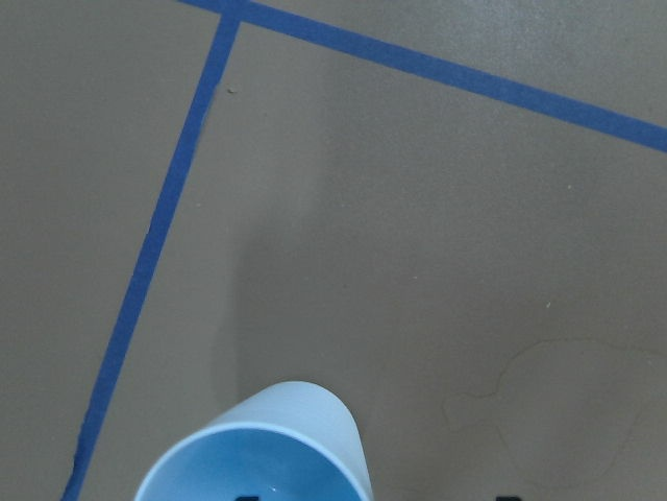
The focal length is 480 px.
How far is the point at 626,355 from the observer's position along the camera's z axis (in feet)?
0.707

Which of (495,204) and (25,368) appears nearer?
(495,204)

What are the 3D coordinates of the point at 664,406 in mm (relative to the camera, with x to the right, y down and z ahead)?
(148, 70, 214)

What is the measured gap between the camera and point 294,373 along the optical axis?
0.750 feet

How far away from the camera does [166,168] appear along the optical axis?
0.767ft

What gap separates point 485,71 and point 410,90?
1.37 inches

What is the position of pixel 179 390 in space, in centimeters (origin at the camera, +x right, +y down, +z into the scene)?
(-7.4, 6.8, 23.4)

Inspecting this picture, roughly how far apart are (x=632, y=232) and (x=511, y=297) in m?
0.060

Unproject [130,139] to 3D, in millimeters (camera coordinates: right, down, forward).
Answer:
(-98, -54, 235)

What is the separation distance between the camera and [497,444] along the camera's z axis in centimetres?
22.1

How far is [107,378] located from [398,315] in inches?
5.73

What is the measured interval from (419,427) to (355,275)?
7.6 cm

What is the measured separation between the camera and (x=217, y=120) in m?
0.232

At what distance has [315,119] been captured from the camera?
0.227 m

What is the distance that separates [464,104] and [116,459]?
23.8 cm

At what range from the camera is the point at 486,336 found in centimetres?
22.1

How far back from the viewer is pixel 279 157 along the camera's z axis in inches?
9.02

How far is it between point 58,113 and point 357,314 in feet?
0.582

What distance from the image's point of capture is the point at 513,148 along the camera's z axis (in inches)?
8.64
